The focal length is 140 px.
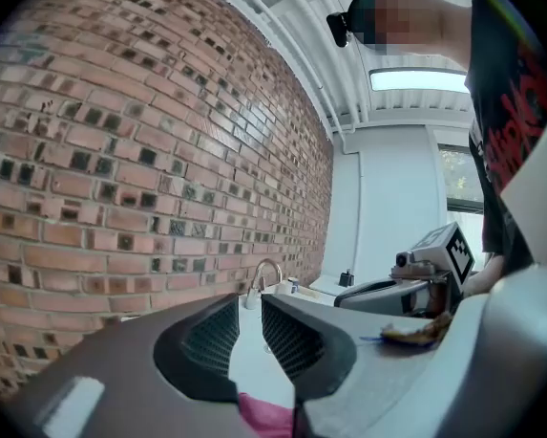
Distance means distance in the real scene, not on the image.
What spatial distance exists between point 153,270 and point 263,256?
0.538 metres

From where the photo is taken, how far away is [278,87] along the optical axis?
0.765 metres

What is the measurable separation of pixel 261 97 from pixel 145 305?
1047 mm

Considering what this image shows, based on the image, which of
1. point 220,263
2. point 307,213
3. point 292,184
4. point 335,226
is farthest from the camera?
point 335,226

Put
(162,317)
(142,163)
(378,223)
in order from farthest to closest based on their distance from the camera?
(378,223)
(142,163)
(162,317)

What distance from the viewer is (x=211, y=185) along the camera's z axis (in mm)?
488

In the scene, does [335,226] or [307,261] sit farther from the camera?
[335,226]

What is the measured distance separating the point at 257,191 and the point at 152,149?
0.469m

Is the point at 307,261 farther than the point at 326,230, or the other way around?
the point at 326,230

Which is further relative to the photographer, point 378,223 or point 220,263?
point 378,223

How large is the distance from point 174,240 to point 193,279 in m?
0.162

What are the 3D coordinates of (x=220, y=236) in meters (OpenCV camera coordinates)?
(-0.206, 0.070, 0.540)

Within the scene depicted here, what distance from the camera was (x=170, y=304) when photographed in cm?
37.1

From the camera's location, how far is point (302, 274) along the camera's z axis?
1261 millimetres

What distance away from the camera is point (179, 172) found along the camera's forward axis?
0.389 metres

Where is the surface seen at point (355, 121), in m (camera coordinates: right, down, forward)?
(1.066, -1.239, 1.529)

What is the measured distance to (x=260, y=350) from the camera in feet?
1.358

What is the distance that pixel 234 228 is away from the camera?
593 mm

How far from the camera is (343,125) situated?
1695 mm

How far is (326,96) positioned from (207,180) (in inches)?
58.37

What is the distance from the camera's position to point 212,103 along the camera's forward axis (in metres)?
0.441

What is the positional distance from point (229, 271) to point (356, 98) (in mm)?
2151

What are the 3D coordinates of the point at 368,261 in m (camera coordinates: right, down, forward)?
(1.096, 0.480, 1.465)
